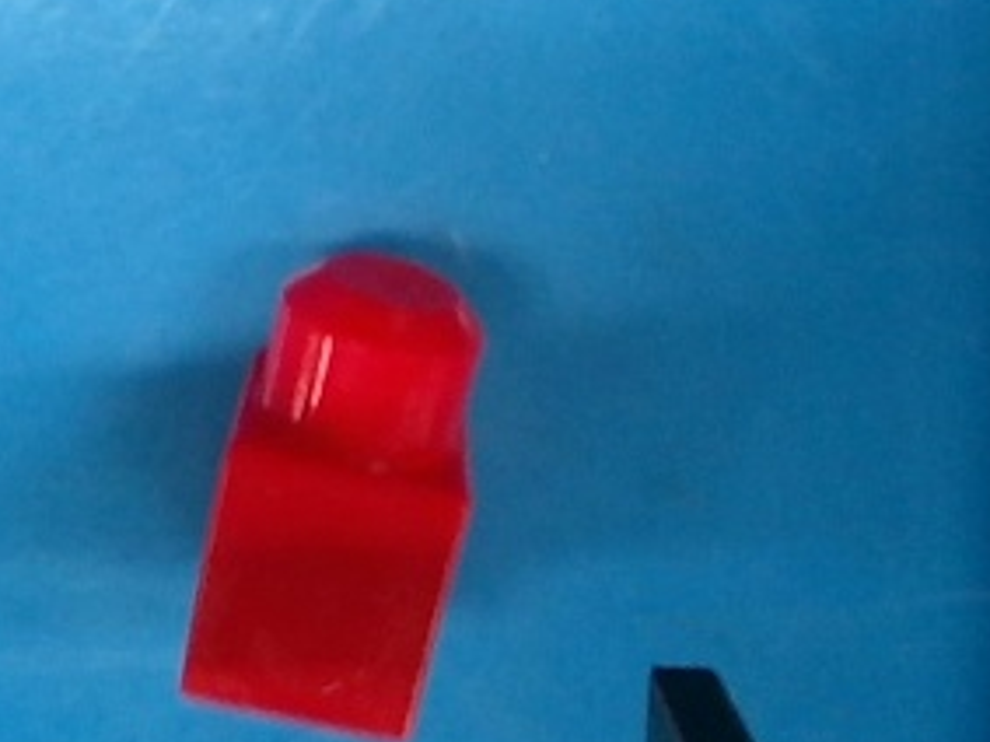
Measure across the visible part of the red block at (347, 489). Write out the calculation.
Physical size ≈ 3.0 cm
Endpoints: (224, 462), (470, 517)
Apparent size = √((470 − 224)² + (517 − 462)²) = 252 px
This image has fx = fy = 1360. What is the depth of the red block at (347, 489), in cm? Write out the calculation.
Depth = focal length × physical size ÷ apparent size = 1360 × 3.0 ÷ 252 = 16.2 cm
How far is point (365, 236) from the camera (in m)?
0.185
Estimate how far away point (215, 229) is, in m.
0.186
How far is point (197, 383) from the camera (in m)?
0.193
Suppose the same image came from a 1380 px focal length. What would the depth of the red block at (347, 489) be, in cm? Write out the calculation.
Depth = focal length × physical size ÷ apparent size = 1380 × 3.0 ÷ 252 = 16.4 cm
